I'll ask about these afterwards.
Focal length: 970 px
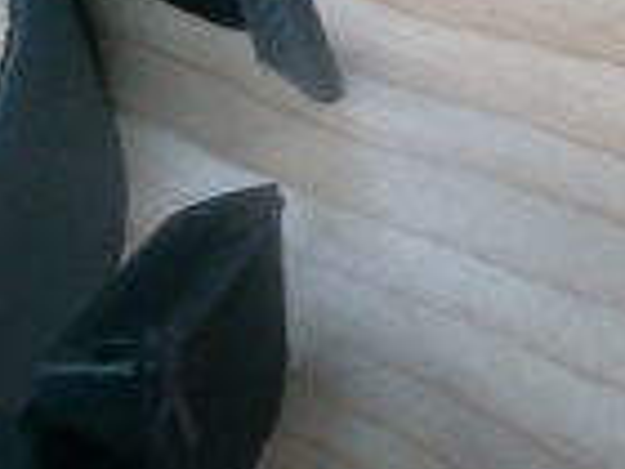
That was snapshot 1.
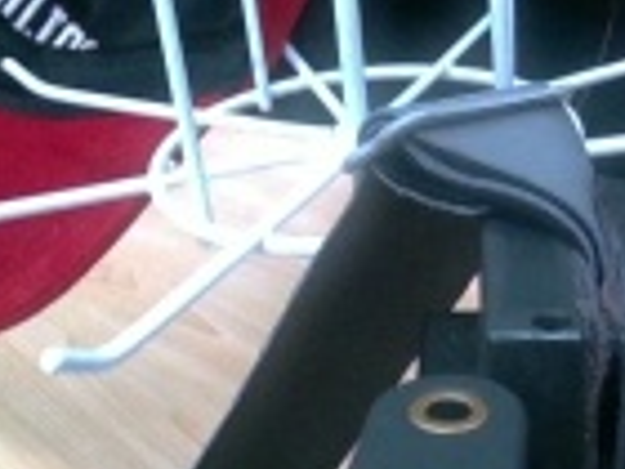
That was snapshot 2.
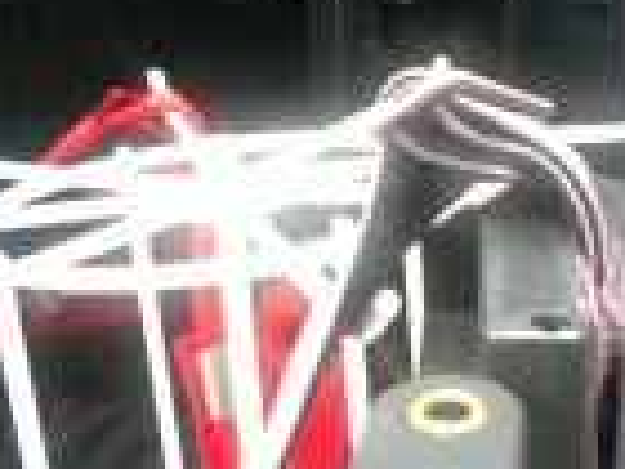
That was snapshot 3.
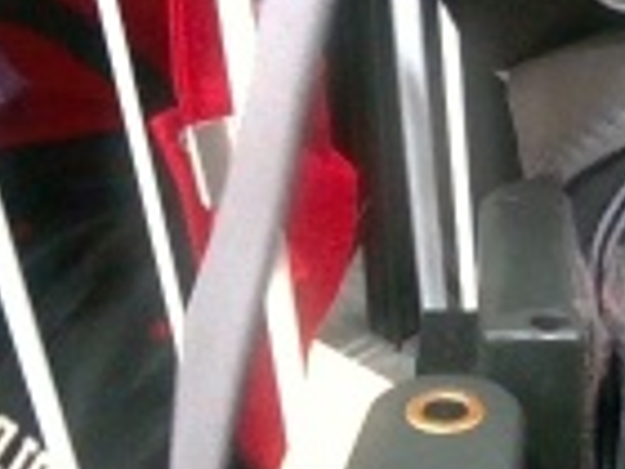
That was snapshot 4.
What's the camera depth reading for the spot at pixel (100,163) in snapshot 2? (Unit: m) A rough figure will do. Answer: Roughly 0.33 m from the viewpoint.
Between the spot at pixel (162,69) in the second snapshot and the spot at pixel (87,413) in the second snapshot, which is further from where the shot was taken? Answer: The spot at pixel (87,413) in the second snapshot.
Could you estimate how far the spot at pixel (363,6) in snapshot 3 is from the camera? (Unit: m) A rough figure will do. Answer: Maybe 1.54 m.
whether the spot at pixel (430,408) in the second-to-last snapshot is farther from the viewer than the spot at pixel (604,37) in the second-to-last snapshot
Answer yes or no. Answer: No
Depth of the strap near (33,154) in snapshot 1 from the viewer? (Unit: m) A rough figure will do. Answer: About 0.10 m.
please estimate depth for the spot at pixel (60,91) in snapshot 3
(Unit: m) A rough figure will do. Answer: It's about 1.36 m away.
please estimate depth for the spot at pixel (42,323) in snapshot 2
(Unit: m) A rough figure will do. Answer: That's 0.55 m.
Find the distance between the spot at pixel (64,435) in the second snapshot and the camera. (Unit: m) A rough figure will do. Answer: Estimated at 0.47 m.
